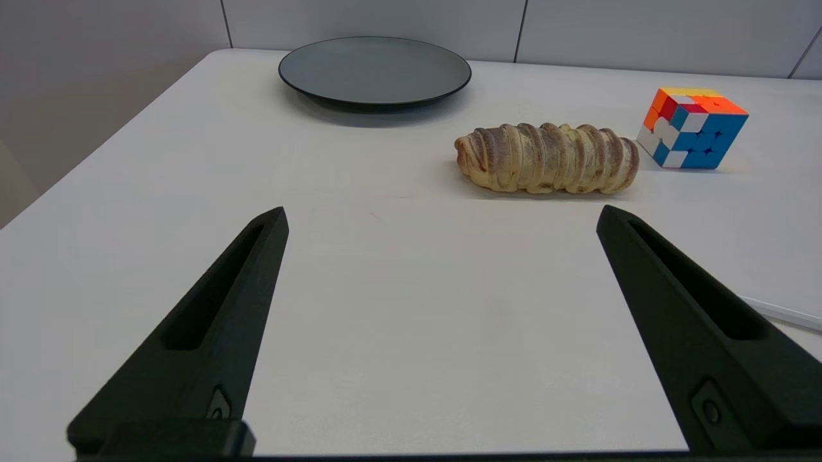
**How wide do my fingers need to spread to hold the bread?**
5.7 centimeters

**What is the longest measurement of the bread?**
14.5 centimeters

